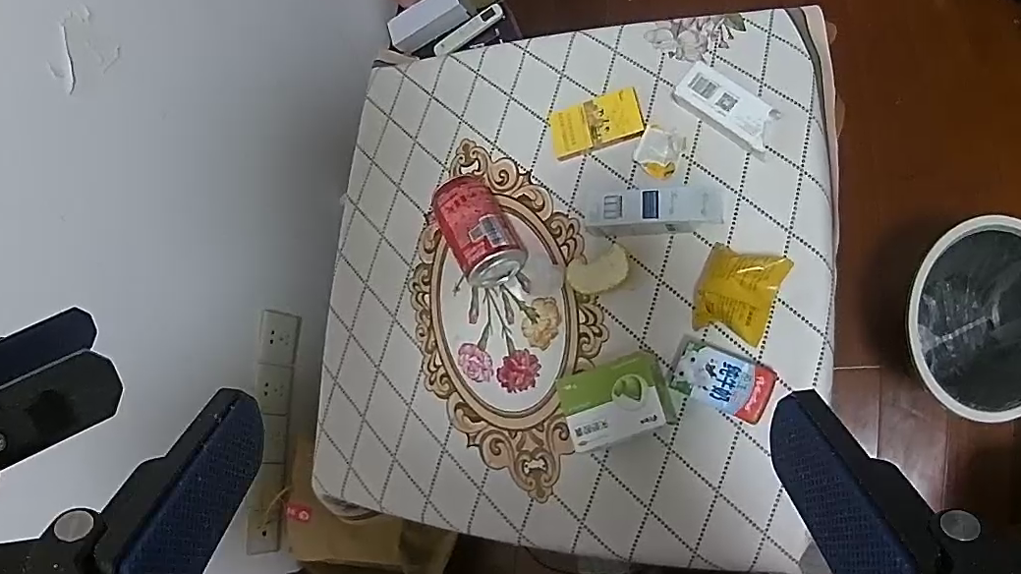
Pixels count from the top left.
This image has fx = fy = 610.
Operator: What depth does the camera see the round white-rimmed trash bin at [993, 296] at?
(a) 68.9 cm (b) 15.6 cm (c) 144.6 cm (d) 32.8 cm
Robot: a
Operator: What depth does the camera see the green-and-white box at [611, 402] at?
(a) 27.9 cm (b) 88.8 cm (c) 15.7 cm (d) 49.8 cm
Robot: d
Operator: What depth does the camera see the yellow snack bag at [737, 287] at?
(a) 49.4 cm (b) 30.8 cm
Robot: a
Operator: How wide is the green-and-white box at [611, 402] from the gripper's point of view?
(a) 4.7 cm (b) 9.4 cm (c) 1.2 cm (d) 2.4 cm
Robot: b
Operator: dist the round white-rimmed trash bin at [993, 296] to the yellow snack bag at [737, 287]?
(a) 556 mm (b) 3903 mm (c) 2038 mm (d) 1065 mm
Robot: a
